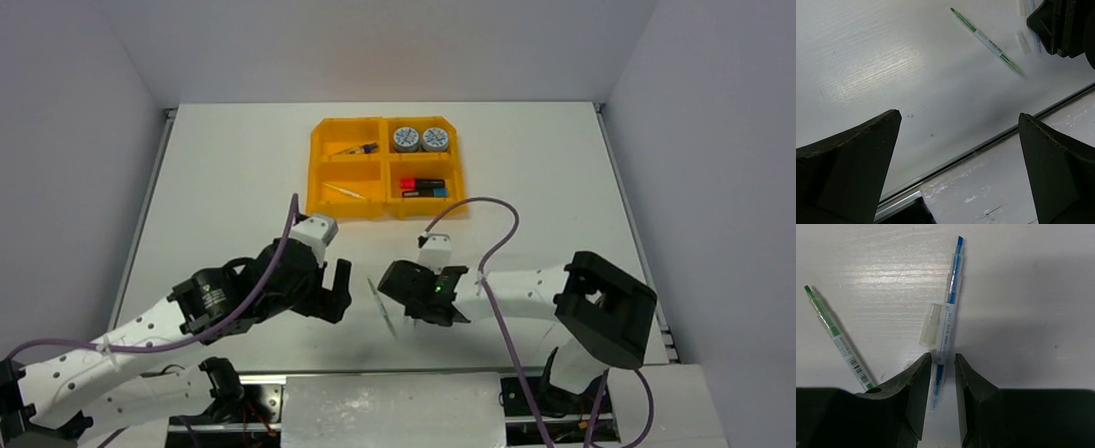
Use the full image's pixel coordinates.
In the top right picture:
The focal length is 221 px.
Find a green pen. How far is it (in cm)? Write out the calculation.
Pixel: (989, 44)
Endpoints: (951, 7), (1022, 75)
Size in pixels = √((1022 − 951)² + (75 − 7)²) = 98 px
True size ≈ 14.0 cm
Depth = focal length × true size ÷ size in pixels = 221 × 14.0 ÷ 98 = 31.6 cm
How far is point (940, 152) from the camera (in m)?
0.313
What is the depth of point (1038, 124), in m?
0.116
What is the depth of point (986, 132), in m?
0.322
